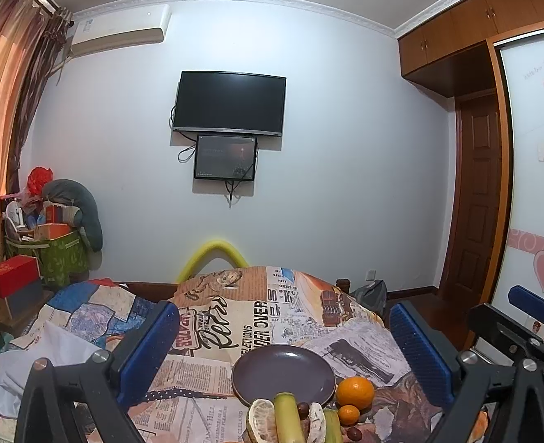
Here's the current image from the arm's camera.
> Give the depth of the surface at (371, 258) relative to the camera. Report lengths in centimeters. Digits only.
198.1
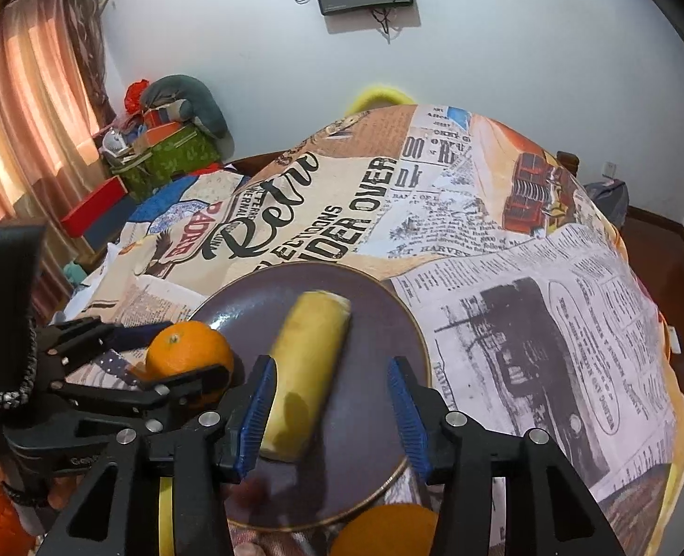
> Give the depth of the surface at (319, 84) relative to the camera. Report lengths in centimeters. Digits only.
118.3
